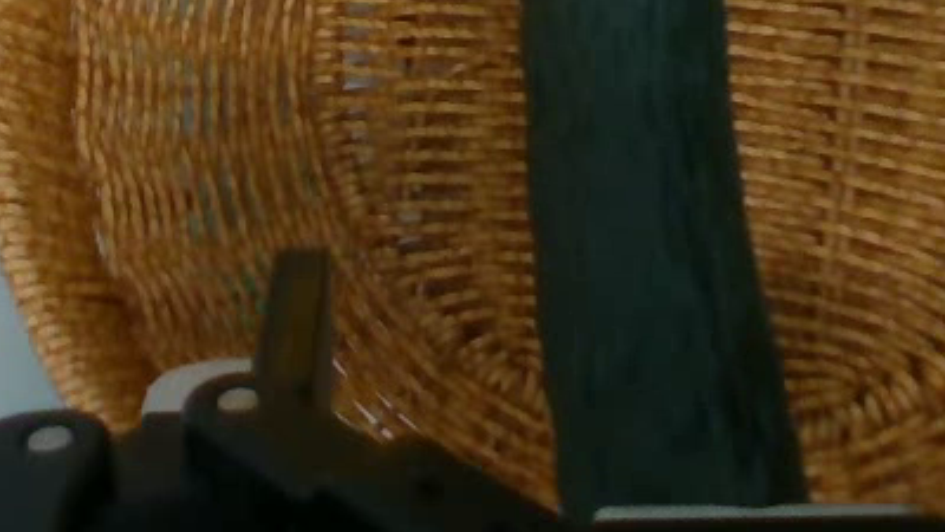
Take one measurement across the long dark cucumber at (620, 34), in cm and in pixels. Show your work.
True span ≈ 3.2 cm
Opposite edges: (522, 47), (723, 22)
Span in the image = √((723 − 522)² + (47 − 22)²) = 203 px
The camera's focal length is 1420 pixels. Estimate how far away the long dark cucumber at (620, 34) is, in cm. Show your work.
Depth = focal length × true span ÷ span in the image = 1420 × 3.2 ÷ 203 = 22.4 cm
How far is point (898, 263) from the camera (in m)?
0.28
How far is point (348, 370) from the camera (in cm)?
30.4
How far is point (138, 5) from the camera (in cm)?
30.2
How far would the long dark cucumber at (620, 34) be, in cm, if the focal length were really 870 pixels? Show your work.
Depth = focal length × true span ÷ span in the image = 870 × 3.2 ÷ 203 = 13.7 cm
